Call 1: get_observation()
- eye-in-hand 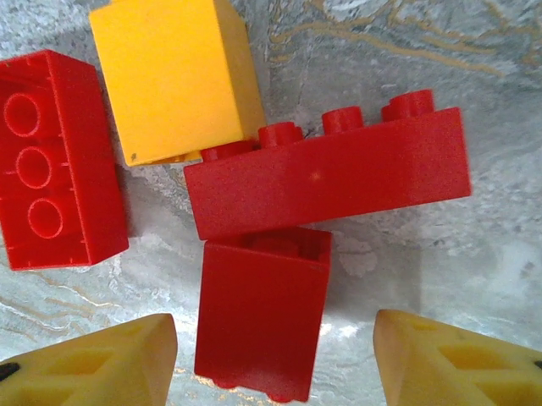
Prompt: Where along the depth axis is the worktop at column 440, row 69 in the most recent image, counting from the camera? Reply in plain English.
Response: Its depth is about 9.4 cm.

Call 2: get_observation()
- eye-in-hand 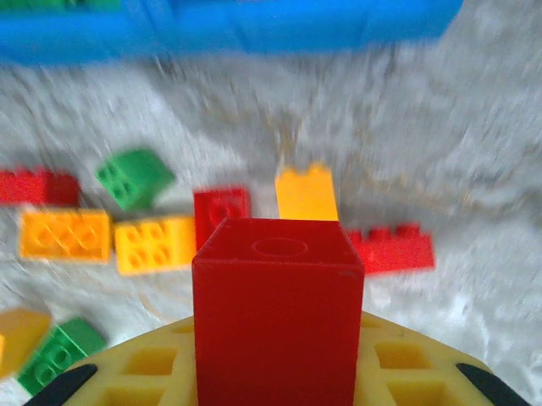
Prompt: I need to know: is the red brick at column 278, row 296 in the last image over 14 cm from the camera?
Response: No

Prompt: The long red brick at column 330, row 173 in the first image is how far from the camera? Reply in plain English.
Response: Its depth is about 7.4 cm.

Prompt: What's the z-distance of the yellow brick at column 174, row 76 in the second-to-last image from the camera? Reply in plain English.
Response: The depth is 7.7 cm.

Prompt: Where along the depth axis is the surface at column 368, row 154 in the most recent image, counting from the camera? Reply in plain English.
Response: Estimated at 21.0 cm.

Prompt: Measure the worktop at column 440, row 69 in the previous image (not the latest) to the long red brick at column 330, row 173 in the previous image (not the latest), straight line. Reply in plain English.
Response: Close to 5.2 cm.

